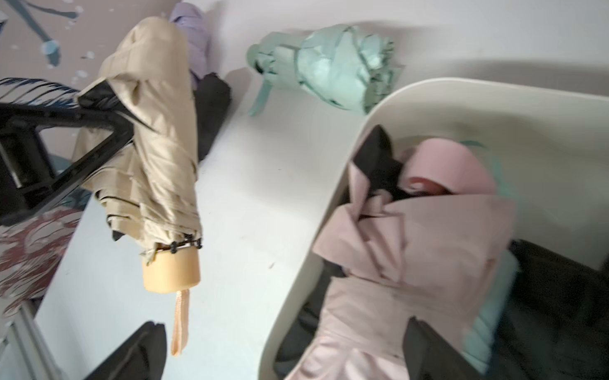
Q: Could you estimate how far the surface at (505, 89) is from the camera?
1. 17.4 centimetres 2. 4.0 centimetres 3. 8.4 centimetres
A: 1.
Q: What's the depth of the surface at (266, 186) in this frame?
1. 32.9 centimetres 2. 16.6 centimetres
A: 1.
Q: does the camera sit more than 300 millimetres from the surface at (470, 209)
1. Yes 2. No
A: 2.
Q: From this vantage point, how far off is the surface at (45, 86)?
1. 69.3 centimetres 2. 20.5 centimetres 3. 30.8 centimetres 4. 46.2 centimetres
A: 4.
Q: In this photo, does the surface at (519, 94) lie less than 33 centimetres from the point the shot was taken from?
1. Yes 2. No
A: 1.
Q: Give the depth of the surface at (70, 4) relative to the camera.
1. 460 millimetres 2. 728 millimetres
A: 1.
